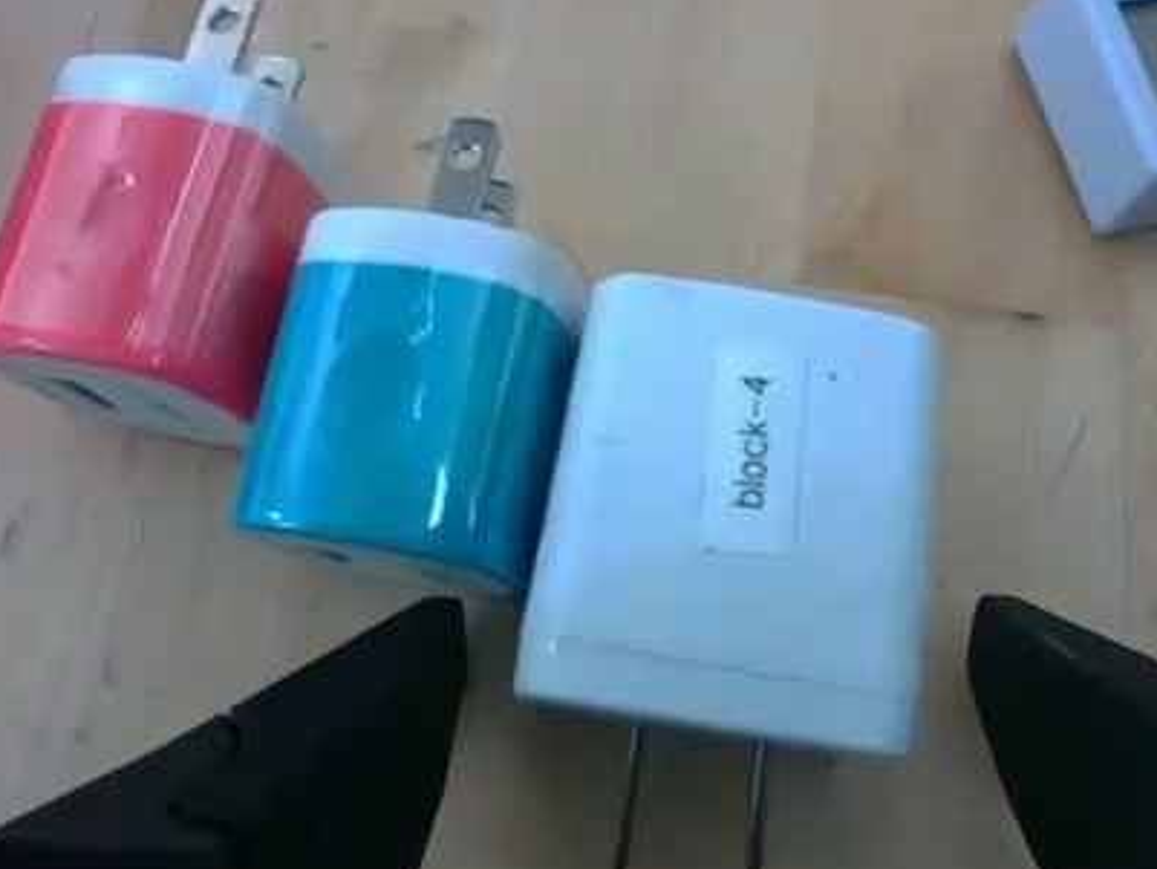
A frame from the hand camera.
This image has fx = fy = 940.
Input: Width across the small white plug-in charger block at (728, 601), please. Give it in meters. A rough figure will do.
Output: about 0.04 m
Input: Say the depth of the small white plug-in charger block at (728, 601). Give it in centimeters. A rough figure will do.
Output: about 8 cm
